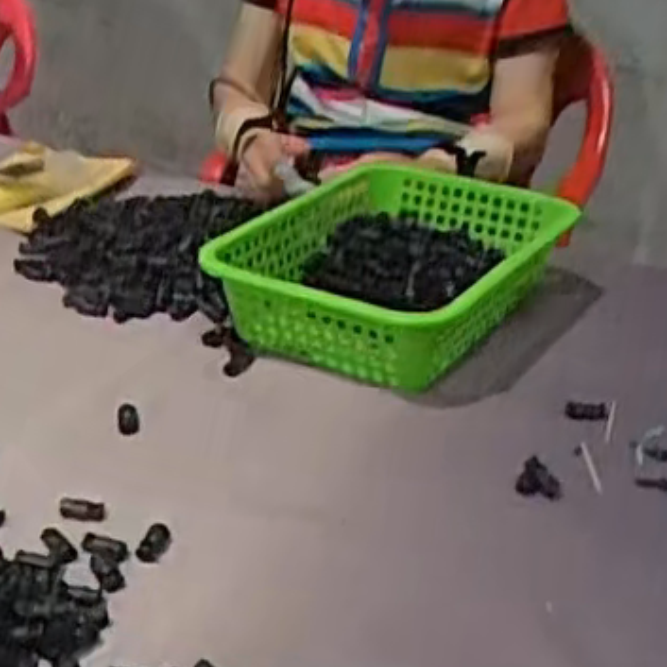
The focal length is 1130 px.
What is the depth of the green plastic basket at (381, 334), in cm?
94.3
